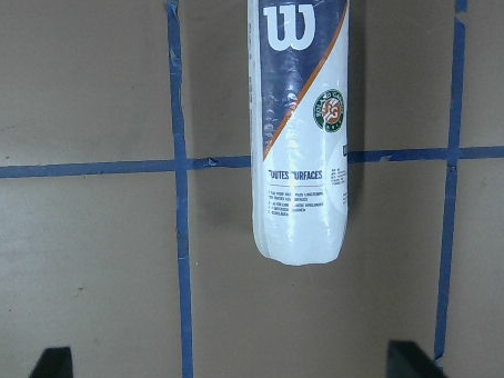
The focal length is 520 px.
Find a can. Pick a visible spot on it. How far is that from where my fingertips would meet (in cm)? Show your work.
Where the fingertips would meet: pixel (225, 356), depth ≈ 16.0 cm
Can: pixel (298, 9), depth ≈ 35.2 cm
Ahead = object depth − fingertip depth = 35.2 − 16.0 = 19.2 cm
Right of the fingertips ≈ 6.3 cm
Down from the fingertips ≈ -16.7 cm
Total distance = √(ahead² + right² + down²) = √(19.2² + 6.3² + (-16.7)²) = 26.2 cm
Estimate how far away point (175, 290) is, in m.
0.47
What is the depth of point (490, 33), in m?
0.43
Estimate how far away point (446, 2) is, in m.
0.42
